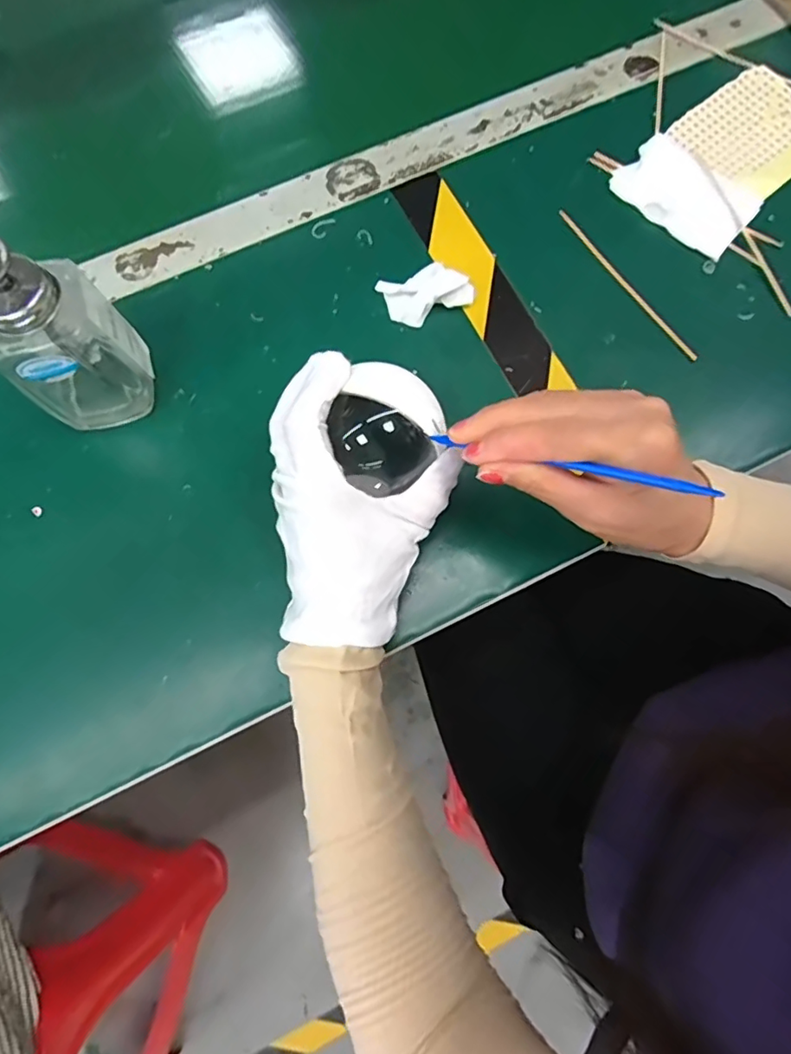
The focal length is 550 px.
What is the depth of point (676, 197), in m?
0.388
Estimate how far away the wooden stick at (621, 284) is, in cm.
37.7
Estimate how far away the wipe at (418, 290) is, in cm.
36.8
